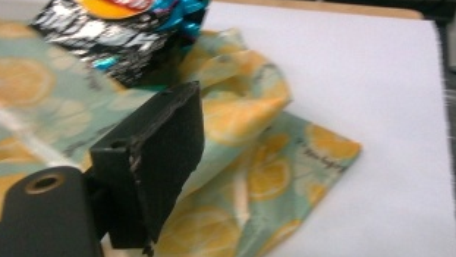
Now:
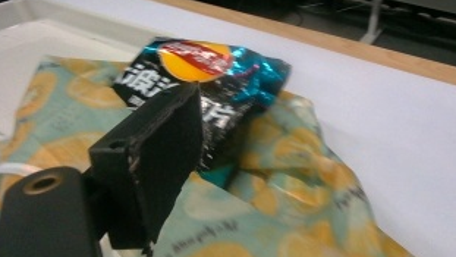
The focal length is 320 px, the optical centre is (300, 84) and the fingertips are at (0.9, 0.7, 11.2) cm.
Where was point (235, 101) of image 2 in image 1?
[159, 30]
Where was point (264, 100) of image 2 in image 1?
[189, 29]
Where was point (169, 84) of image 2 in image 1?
[88, 21]
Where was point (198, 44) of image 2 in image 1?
out of view
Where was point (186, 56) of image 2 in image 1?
out of view
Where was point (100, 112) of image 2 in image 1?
[9, 41]
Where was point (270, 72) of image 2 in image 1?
[192, 2]
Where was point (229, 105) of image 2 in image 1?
[153, 33]
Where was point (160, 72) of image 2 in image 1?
[77, 13]
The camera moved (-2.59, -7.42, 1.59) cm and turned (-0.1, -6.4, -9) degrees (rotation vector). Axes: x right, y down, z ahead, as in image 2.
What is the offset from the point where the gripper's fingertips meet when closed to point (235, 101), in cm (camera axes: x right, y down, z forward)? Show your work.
Same point in image 1: (159, 30)
Lens distortion: small
Without the rotation = (159, 30) rotated by (0.1, 6.4, 9) degrees = (209, 14)
Disparity in y = 14 - 101 = -87 px
Pixels from centre = 14 - 84 = -70 px
Depth = (focal length × move down - pixels from centre × move ahead) / disparity = (320 × (-7.42) - (-70) × 1.59) / (-87) = (-2374.4 - (-111.3)) / (-87) = -2263.1 / (-87) = 26.0 cm
Right of the camera = (x - centre x) × depth / focal length = (235 - 300) × 26.0 / 320 = -5.3 cm
Down from the camera = (y - centre y) × depth / focal length = (101 - 84) × 26.0 / 320 = 1.4 cm
Offset = (right, down, depth) - fingertips = (-5.3, 1.4, 26.0) - (0.9, 0.7, 11.2) = (-6.2, 0.7, 14.8) cm
Would closing now pinch that exact spot? no
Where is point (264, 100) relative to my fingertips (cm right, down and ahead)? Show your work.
Same point in image 1: (189, 29)
Lens distortion: small
Without the rotation = (189, 29) rotated by (0.1, 6.4, 9) degrees = (237, 17)
Disparity in y = 17 - 100 = -83 px
Pixels from centre = 17 - 84 = -67 px
Depth = (focal length × move down - pixels from centre × move ahead) / disparity = (320 × (-7.42) - (-67) × 1.59) / (-83) = (-2374.4 - (-106.53)) / (-83) = -2267.87 / (-83) = 27.3 cm
Right of the camera = (x - centre x) × depth / focal length = (264 - 300) × 27.3 / 320 = -3.1 cm
Down from the camera = (y - centre y) × depth / focal length = (100 - 84) × 27.3 / 320 = 1.4 cm
Offset = (right, down, depth) - fingertips = (-3.1, 1.4, 27.3) - (0.9, 0.7, 11.2) = (-4.0, 0.7, 16.1) cm
Would closing now pinch that exact spot? no
